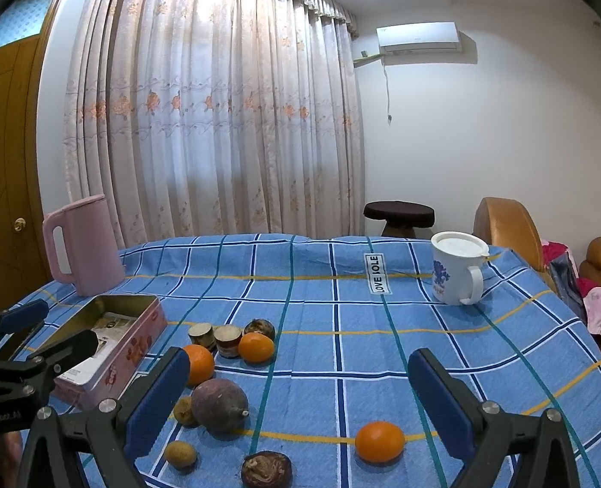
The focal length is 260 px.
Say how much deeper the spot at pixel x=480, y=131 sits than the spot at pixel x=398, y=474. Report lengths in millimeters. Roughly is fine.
Around 1681 mm.
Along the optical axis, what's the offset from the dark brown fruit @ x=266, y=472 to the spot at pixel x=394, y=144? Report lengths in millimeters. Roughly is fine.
Around 2233 mm.
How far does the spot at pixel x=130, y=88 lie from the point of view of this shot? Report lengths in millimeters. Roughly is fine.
Around 897 mm.
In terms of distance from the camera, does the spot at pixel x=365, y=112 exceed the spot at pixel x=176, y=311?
Yes.
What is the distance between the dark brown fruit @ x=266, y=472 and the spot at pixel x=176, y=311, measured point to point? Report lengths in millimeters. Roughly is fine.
Around 321 mm.
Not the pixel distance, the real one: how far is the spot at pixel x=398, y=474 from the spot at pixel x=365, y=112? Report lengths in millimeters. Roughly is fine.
Around 2796 mm.
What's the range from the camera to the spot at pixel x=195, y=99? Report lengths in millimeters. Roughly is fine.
Around 1196 mm.
